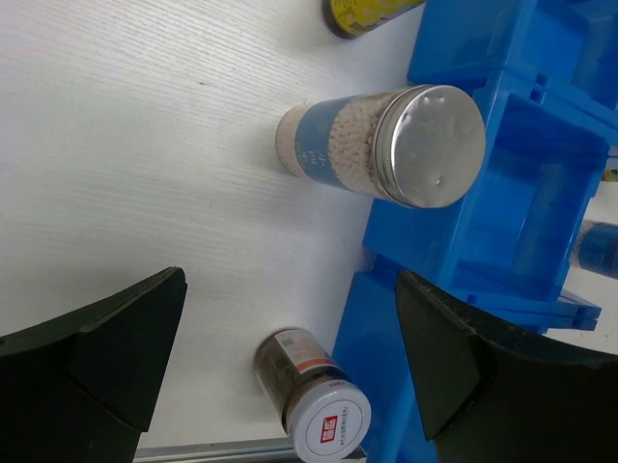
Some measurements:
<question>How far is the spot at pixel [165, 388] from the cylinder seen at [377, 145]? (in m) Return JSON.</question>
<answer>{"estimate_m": 0.256}</answer>
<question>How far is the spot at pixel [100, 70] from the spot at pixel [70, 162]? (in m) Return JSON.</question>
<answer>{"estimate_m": 0.062}</answer>
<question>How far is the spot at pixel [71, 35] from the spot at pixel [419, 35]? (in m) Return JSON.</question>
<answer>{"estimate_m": 0.260}</answer>
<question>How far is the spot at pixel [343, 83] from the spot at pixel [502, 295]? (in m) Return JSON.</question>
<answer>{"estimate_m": 0.205}</answer>
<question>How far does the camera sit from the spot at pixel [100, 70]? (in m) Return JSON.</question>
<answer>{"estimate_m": 0.238}</answer>
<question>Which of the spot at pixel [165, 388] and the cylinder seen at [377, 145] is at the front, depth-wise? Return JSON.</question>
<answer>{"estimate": "cylinder seen at [377, 145]"}</answer>
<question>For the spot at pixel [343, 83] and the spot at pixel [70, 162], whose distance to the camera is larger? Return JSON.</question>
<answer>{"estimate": "spot at pixel [343, 83]"}</answer>
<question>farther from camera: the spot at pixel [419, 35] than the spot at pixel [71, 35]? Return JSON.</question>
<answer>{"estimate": true}</answer>
